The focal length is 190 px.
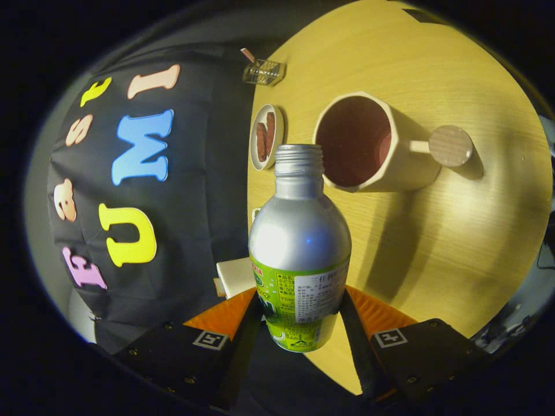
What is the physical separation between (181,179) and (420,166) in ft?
2.50

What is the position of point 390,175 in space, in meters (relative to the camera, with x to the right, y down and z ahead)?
(0.073, -0.026, 0.107)

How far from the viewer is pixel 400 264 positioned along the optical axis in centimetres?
17.5

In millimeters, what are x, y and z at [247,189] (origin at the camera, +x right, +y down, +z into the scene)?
(-128, -88, 787)

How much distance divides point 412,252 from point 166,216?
0.79 metres

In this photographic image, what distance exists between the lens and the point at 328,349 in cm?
33.2

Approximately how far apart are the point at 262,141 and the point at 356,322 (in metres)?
0.51

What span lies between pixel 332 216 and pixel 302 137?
31.2 centimetres

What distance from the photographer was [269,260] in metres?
0.09

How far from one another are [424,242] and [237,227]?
2.376 ft

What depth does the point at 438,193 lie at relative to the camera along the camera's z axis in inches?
5.27

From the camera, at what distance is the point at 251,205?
69.6cm

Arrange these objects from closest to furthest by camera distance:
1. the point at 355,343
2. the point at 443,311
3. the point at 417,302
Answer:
the point at 355,343 → the point at 443,311 → the point at 417,302

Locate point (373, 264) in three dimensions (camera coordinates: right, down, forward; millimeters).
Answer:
(122, 84, 212)

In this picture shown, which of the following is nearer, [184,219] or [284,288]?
[284,288]

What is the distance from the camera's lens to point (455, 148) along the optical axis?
5.5cm

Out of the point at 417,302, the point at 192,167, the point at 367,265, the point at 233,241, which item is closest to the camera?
the point at 417,302

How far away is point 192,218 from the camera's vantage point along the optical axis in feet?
2.36

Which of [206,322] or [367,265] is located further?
[367,265]

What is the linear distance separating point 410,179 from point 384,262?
0.13 m

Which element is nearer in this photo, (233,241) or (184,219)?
(184,219)

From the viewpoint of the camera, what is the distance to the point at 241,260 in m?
0.58

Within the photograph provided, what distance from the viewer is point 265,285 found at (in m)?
0.10
